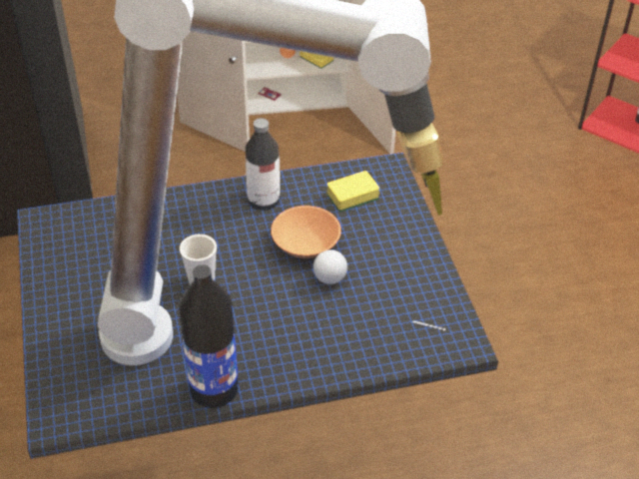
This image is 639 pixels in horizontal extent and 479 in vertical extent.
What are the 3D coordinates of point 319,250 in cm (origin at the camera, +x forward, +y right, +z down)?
(207.3, -0.1, 2.4)

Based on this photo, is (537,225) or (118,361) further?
(537,225)

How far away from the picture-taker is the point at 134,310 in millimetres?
1770

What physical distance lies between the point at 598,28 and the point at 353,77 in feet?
4.061

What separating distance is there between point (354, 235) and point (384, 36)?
0.759m

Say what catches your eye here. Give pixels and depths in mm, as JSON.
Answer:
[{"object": "cup", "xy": [198, 253], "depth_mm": 1990}, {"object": "bowl", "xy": [306, 232], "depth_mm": 2111}]

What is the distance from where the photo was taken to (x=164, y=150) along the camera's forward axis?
155.0 cm

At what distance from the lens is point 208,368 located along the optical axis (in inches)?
67.73

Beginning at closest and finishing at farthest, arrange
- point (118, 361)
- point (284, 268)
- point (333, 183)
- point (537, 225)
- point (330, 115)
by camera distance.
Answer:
1. point (118, 361)
2. point (284, 268)
3. point (333, 183)
4. point (537, 225)
5. point (330, 115)

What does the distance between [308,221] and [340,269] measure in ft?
0.604

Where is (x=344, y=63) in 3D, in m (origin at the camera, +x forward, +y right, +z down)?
(3.850, 0.097, -0.672)

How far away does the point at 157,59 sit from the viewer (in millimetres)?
1411

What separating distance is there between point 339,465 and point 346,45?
65.15 inches

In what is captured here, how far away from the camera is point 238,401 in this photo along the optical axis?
181.2 cm

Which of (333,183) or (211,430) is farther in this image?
(211,430)

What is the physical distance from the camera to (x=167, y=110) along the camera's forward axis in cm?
149.1

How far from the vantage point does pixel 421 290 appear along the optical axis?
78.93 inches

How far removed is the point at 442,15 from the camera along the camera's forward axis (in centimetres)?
440.6
